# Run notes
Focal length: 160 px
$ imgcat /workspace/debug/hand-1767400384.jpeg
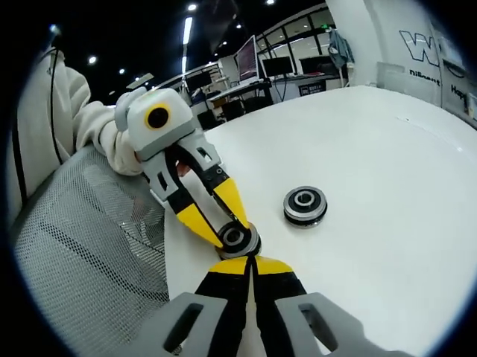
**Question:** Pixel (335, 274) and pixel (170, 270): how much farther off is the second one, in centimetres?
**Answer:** 4.9 cm

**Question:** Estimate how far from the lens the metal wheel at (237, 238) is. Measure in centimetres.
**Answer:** 13.0 cm

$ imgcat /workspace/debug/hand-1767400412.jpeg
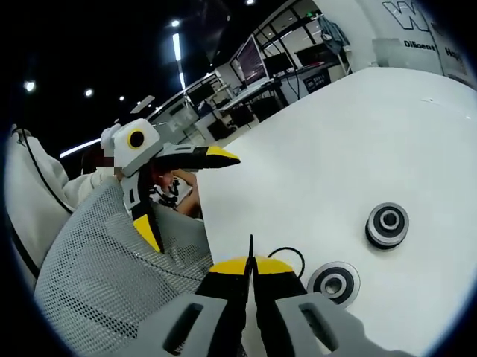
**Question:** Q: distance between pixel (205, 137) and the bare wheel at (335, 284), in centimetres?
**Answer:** 427.6 cm

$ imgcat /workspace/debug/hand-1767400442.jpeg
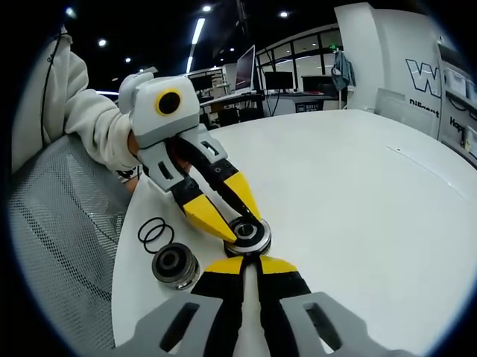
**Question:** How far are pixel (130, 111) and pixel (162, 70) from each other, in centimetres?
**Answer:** 589.3 cm

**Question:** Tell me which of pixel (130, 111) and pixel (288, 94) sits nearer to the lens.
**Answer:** pixel (130, 111)

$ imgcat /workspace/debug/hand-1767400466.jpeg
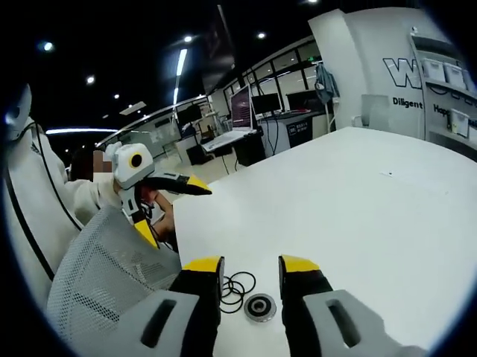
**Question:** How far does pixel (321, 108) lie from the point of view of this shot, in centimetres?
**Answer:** 222.8 cm

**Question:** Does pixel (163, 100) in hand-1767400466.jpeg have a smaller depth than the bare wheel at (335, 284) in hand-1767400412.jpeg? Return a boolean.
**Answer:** false

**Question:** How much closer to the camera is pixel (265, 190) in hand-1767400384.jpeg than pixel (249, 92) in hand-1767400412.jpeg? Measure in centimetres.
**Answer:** 41.7 cm

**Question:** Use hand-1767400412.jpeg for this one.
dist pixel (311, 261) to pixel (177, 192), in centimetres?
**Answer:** 67.8 cm

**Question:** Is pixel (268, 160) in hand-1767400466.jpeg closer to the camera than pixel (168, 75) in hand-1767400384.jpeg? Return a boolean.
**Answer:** true

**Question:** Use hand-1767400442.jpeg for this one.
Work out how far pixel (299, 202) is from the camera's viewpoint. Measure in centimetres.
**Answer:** 17.7 cm

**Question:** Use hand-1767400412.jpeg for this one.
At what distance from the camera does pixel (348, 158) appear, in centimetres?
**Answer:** 19.0 cm

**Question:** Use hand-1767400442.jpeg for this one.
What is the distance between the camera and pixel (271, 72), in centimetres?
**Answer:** 222.9 cm

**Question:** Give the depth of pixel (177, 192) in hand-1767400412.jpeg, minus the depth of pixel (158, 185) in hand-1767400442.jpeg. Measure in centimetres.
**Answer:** 56.0 cm

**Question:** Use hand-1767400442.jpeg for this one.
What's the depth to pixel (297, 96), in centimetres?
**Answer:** 181.9 cm

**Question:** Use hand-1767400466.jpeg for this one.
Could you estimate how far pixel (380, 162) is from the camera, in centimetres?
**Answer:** 40.1 cm

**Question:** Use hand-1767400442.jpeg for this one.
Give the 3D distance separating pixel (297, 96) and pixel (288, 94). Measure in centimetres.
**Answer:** 33.8 cm

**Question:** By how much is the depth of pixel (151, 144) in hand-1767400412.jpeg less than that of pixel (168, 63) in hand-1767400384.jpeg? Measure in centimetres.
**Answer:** 328.6 cm

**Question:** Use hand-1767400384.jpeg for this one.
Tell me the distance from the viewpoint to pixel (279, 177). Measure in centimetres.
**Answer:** 20.9 cm

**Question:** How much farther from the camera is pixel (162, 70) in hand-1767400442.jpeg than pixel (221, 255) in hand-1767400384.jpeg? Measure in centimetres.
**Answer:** 365.4 cm

